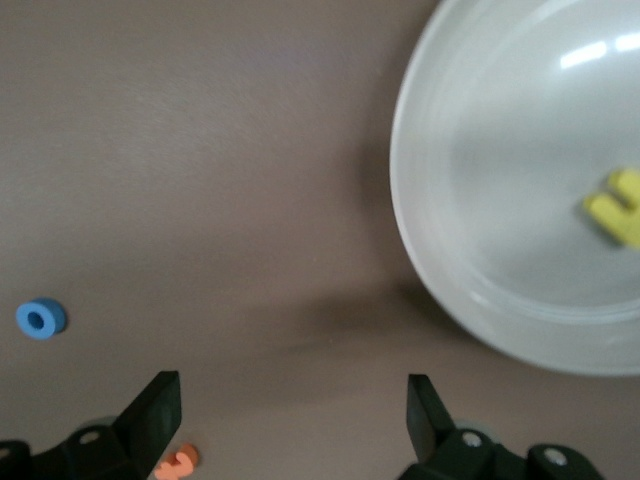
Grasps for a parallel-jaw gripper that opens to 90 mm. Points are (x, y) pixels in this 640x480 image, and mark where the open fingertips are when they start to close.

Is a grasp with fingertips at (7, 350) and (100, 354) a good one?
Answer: No

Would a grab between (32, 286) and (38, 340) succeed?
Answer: Yes

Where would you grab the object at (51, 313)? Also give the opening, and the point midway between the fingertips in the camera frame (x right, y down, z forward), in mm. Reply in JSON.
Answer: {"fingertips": [[21, 283], [68, 346]], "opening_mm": 47, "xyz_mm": [-170, 46, 235]}

